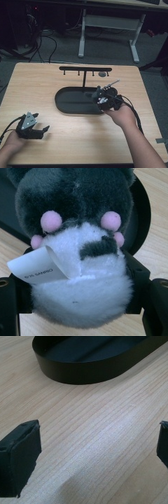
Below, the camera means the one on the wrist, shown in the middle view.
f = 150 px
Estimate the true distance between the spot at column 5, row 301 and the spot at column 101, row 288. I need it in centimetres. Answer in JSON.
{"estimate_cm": 3.9}
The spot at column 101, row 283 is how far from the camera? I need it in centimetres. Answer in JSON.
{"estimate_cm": 6.4}
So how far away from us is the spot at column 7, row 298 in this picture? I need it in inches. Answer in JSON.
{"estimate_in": 2.3}
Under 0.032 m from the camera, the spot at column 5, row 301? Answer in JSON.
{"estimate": false}
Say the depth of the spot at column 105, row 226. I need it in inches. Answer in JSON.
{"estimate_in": 2.7}
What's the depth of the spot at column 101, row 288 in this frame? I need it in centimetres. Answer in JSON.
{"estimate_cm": 6.4}
